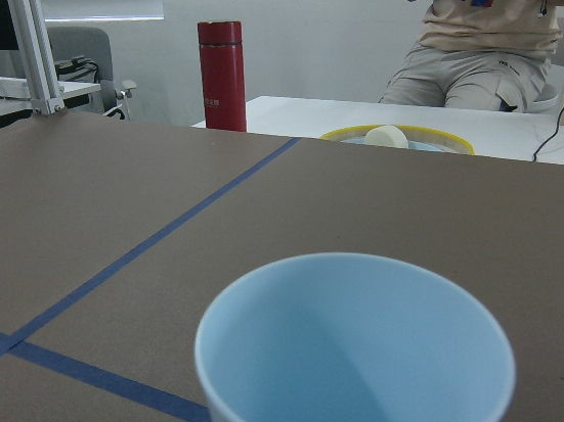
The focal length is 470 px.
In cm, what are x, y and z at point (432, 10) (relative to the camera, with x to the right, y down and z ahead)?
(43.9, -58.6, 140.5)

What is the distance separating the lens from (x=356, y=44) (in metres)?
2.319

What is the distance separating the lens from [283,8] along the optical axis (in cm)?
237.5

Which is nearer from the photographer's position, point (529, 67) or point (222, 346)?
point (222, 346)

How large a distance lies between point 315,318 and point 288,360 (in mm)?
17

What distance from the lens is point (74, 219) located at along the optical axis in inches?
15.17

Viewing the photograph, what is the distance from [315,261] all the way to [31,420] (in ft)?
0.493

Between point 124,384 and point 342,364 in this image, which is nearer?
point 342,364

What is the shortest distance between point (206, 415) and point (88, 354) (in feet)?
0.253

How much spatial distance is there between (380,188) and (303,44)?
2.143 metres

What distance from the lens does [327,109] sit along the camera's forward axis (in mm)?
1163

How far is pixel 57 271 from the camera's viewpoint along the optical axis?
314mm

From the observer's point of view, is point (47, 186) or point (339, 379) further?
point (47, 186)

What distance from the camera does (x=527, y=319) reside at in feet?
0.842

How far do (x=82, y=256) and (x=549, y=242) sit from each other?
325mm

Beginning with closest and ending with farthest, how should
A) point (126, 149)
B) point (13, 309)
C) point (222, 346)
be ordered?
point (222, 346), point (13, 309), point (126, 149)

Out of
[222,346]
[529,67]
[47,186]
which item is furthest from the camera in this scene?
[529,67]

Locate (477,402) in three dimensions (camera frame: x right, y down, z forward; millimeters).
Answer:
(51, 50, 123)

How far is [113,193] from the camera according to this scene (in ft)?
1.419

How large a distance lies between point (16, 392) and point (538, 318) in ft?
0.874

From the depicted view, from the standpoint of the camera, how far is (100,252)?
335 millimetres

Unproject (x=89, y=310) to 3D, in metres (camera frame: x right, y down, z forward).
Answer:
(-0.112, 0.058, 0.274)

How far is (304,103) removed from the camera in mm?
1227
